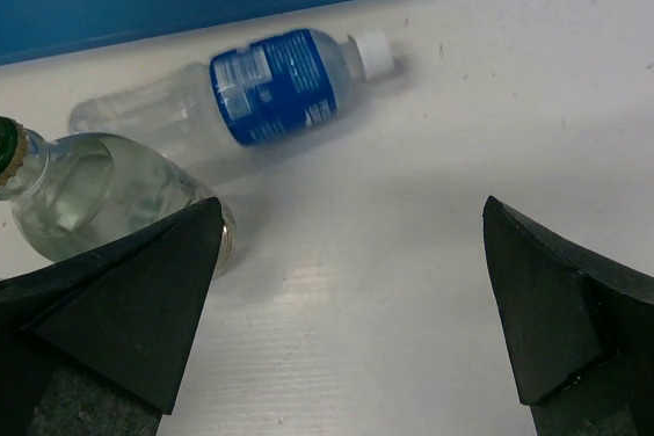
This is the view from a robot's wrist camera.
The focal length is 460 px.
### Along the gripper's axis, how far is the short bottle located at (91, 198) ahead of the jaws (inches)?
Roughly 0.9 inches.

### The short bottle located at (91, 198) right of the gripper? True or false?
false

